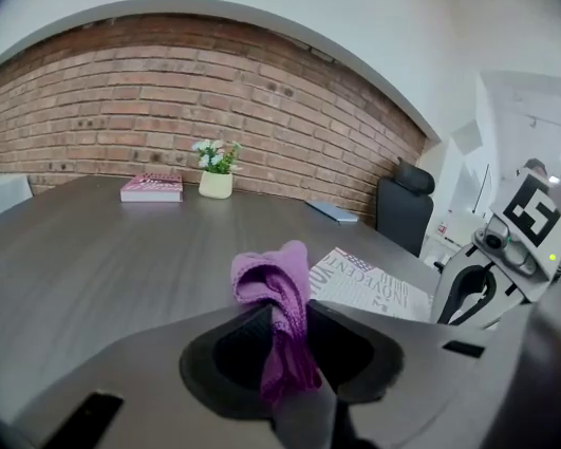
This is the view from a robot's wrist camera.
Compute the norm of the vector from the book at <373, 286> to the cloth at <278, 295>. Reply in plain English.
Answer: The book at <373, 286> and the cloth at <278, 295> sit about 0.163 metres from each other.
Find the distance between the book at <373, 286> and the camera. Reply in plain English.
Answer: Relative to the camera, the book at <373, 286> sits at a depth of 0.189 metres.
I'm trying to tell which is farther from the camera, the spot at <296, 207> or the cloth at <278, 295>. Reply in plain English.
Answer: Of the spot at <296, 207> and the cloth at <278, 295>, the one with the larger depth is the spot at <296, 207>.
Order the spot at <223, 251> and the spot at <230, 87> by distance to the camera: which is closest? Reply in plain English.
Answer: Between the spot at <223, 251> and the spot at <230, 87>, the one closer to the camera is the spot at <223, 251>.
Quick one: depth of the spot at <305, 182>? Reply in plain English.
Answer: The depth of the spot at <305, 182> is 0.726 metres.
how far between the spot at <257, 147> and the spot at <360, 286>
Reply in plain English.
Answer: The Euclidean distance from the spot at <257, 147> to the spot at <360, 286> measures 0.602 metres.
